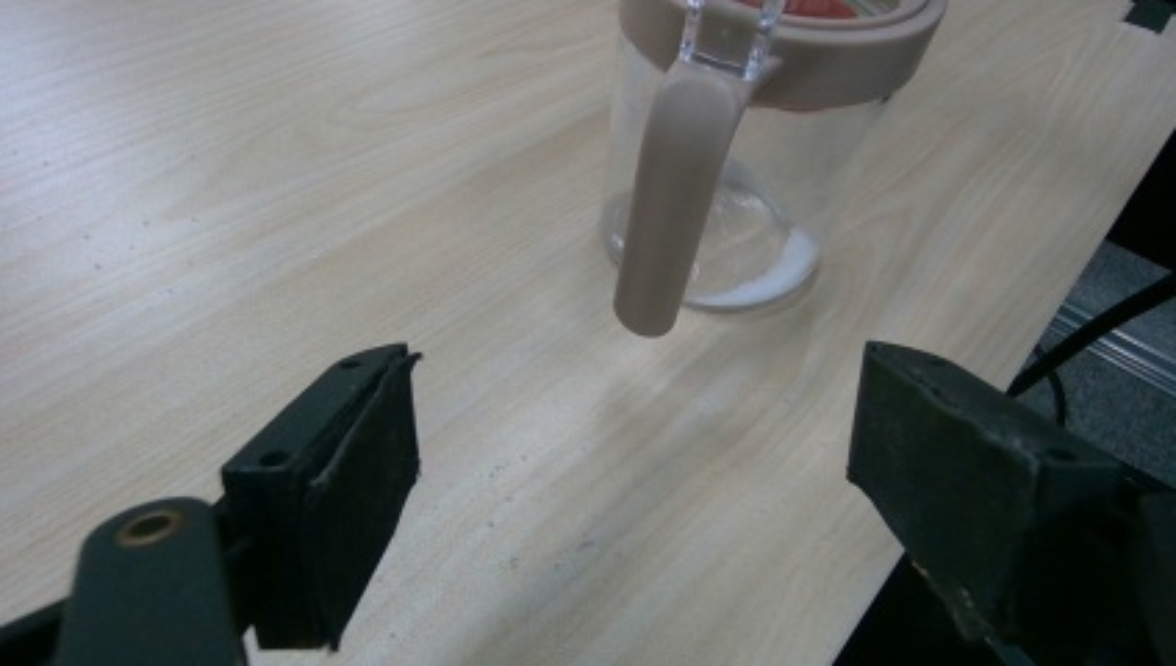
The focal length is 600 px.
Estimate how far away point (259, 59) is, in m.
0.277
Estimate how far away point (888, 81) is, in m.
0.139
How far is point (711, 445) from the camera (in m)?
0.172
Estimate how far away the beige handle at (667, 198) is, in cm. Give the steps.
Real span ~ 1.7 cm
Edge pixels: (636, 188), (710, 213)
Apparent span = sqrt((710 - 636)**2 + (213 - 188)**2) = 78 px
Depth = focal length * real span / apparent span = 600 * 1.7 / 78 = 13.1 cm
